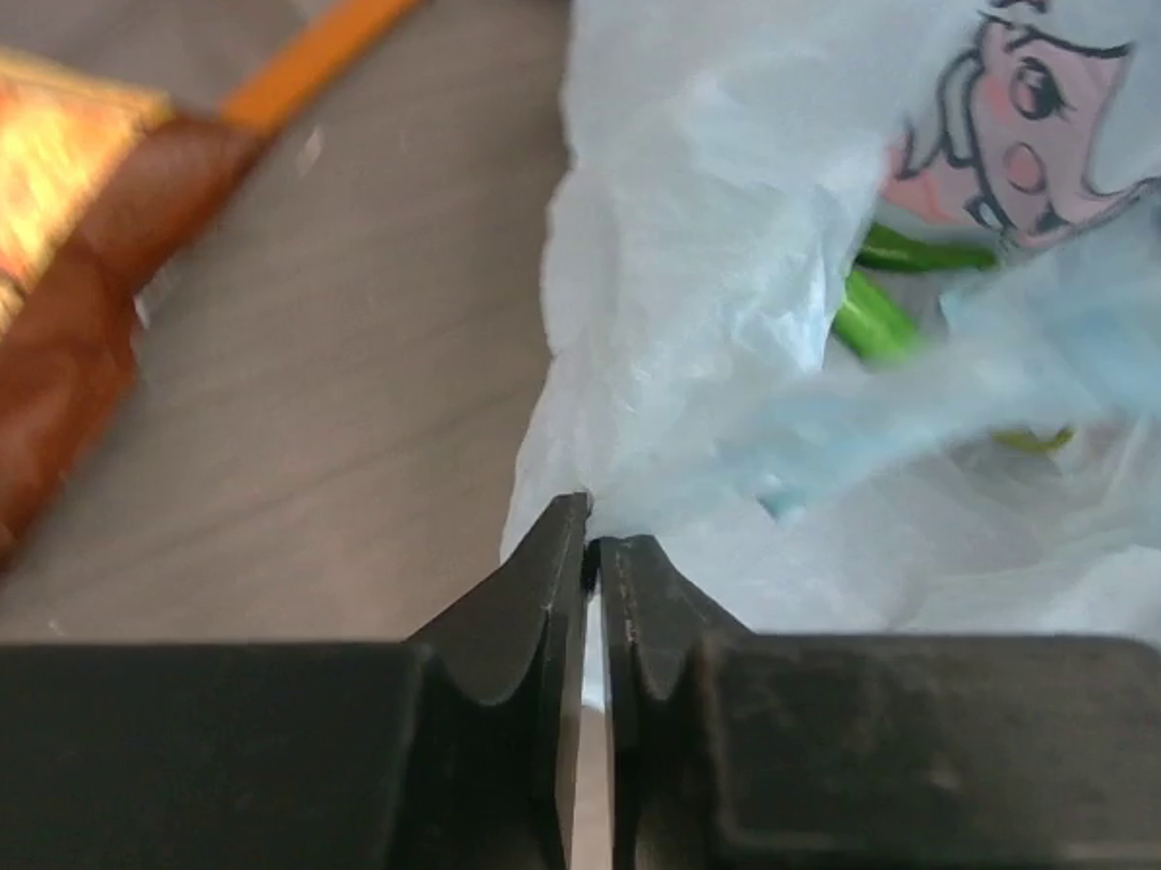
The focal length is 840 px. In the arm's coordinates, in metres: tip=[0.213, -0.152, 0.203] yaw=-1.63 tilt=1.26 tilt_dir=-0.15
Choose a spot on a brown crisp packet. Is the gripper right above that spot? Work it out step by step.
Brown crisp packet: pixel (2, 183)
Going straight down, the gripper lands at: (455, 638)
Gap right in the picture: about -0.151 m
Gap up in the picture: about 0.115 m
Picture right, in the arm's axes = (cos(yaw), sin(yaw)) = (cos(-1.63), sin(-1.63)) = (-0.059, -0.998)
Picture up, in the arm's axes = (-sin(yaw), cos(yaw)) = (0.998, -0.059)
Move = gap right * picture right + gap up * picture up = -0.151 * (-0.059, -0.998) + 0.115 * (0.998, -0.059) = (0.124, 0.144) m
Goal = tip + move = (0.213, -0.152) + (0.124, 0.144) = (0.337, -0.008) m
Distance to move = sqrt(0.124^2 + 0.144^2) = 0.190 m
Lined up (within 0.02 m)? 0.190 >= 0.02, so no
